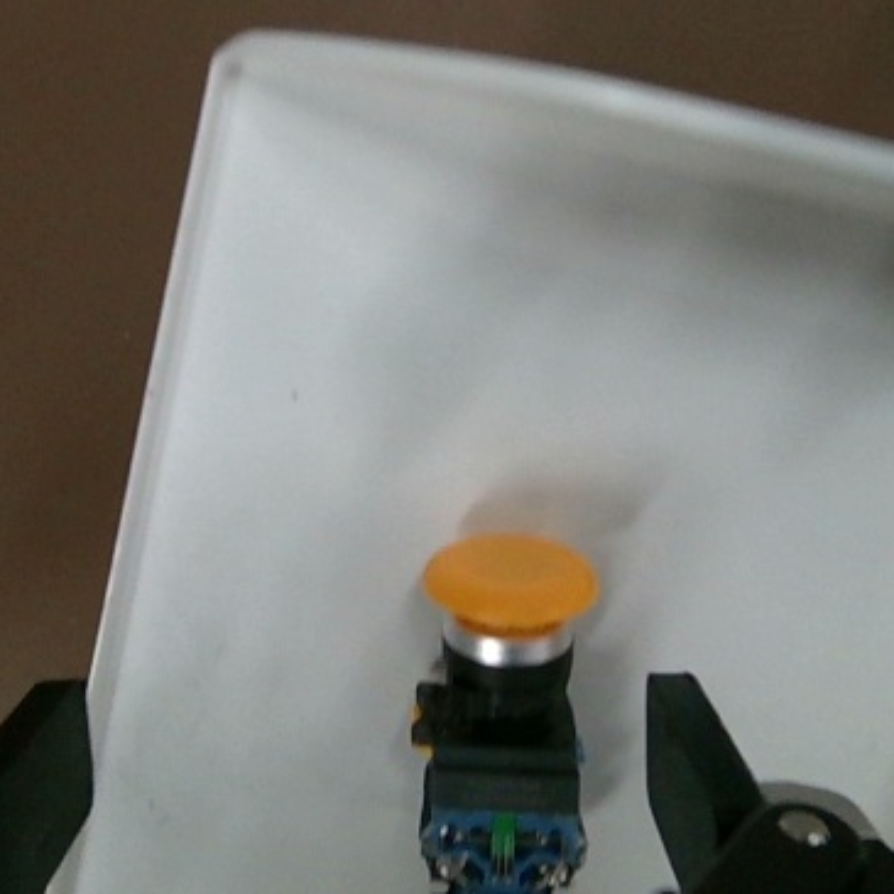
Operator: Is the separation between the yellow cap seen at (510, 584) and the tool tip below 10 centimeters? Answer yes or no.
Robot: Yes
